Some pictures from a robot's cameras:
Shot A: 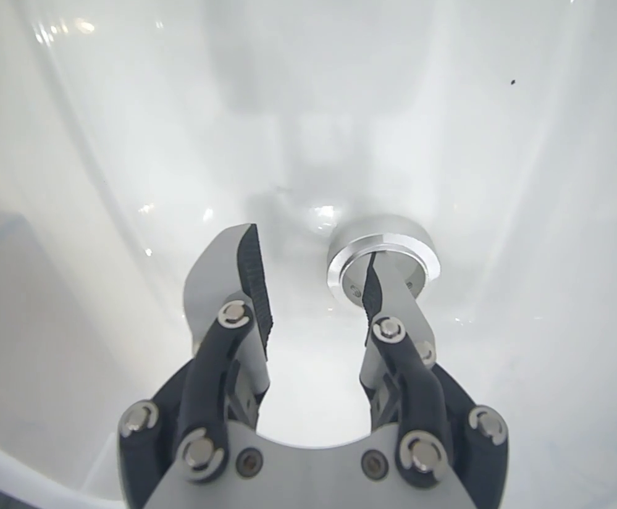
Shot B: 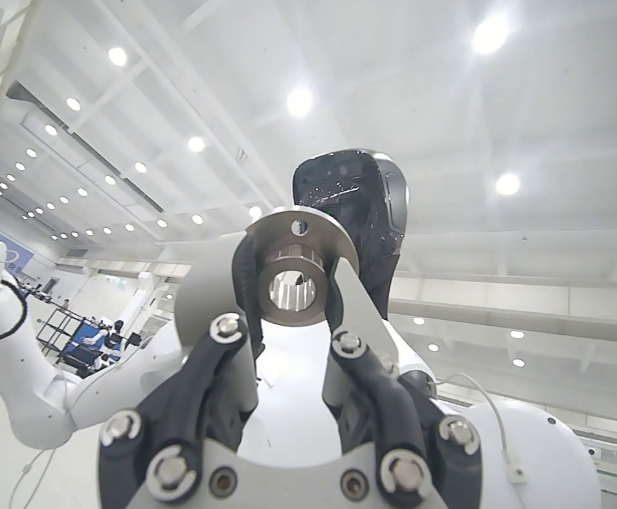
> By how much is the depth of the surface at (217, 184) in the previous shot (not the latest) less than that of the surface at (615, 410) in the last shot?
225.1 inches
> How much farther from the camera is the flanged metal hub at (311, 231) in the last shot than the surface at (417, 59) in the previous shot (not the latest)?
1.6 inches
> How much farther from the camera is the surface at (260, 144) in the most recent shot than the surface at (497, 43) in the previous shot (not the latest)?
209.3 inches
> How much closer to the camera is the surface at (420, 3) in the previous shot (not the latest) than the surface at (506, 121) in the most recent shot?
163.8 inches
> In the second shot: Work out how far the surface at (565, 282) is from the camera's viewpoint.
Approx. 230.7 inches
